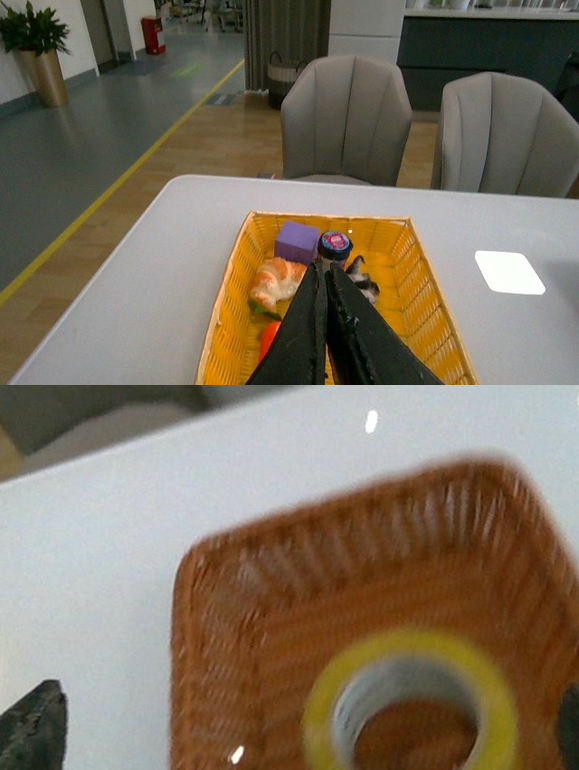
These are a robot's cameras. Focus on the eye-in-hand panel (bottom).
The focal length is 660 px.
Operator: Measured only along the gripper's pointing direction, how far away from the fingertips is the basket @ (226, 696)? (Unit: m)
Robot: About 0.247 m
Operator: Do I correct left or right to get aligned with the basket @ (226, 696)?
Robot: Left
